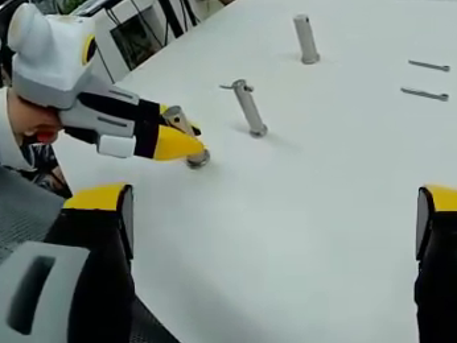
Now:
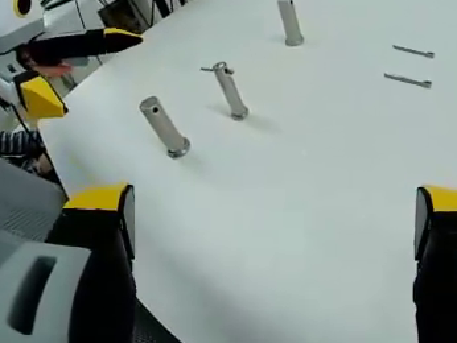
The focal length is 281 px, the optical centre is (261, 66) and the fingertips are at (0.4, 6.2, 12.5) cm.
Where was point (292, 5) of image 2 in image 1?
[308, 24]
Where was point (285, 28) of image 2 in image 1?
[301, 46]
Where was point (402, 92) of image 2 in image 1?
[418, 106]
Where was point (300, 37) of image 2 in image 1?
[316, 55]
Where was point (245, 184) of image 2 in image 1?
[265, 198]
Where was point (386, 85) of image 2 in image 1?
[403, 99]
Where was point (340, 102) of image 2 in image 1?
[358, 117]
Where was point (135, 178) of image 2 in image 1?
[152, 191]
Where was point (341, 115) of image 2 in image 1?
[359, 130]
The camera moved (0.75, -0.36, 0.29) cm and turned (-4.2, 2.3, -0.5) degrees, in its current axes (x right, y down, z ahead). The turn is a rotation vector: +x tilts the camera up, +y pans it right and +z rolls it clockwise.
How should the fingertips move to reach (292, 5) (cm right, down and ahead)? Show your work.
Same point in image 1: (308, 24)
Lens distortion: small
With the camera's turn undone = (308, 24) rotated by (4.2, -2.3, 0.5) degrees = (297, 3)
Parallax in x = 297 - 292 = 5 px, too small to triangulate
Depth: about 34.0 cm
Right of the camera = (x - centre x) * depth / focal length = (292 - 261) * 34.0 / 281 = 3.8 cm
Down from the camera = (y - centre y) * depth / focal length = (5 - 66) * 34.0 / 281 = -7.4 cm
From the fingertips = (right, down, depth) - fingertips = (3.8, -7.4, 34.0) - (0.4, 6.2, 12.5) = (3.4, -13.6, 21.5) cm
Between the fingers? no
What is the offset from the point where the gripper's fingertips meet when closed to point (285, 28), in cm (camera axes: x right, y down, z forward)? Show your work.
Same point in image 1: (301, 46)
Lens distortion: small
With the camera's turn undone = (301, 46) rotated by (4.2, -2.3, 0.5) degrees = (290, 26)
Parallax in x = 290 - 285 = 5 px, too small to triangulate
Depth: about 35.8 cm
Right of the camera = (x - centre x) * depth / focal length = (285 - 261) * 35.8 / 281 = 3.1 cm
Down from the camera = (y - centre y) * depth / focal length = (28 - 66) * 35.8 / 281 = -4.8 cm
From the fingertips = (right, down, depth) - fingertips = (3.1, -4.8, 35.8) - (0.4, 6.2, 12.5) = (2.7, -11.0, 23.3) cm
Between the fingers? no
